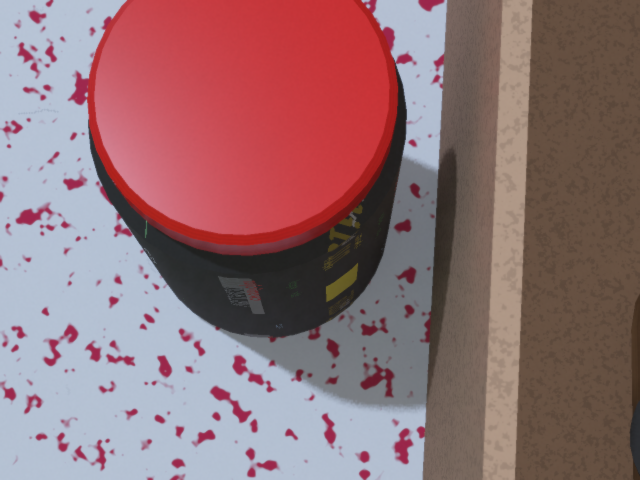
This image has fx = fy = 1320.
Is it more than 100 mm from the camera to the jar at pixel (251, 152)?
Answer:
Yes
Do you think the surface at (489, 20) or the surface at (333, 293) is closer to the camera?
Answer:
surface at (489, 20)
Check if the surface at (147, 122) is closer to camera than the surface at (597, 252).
Answer:
Yes
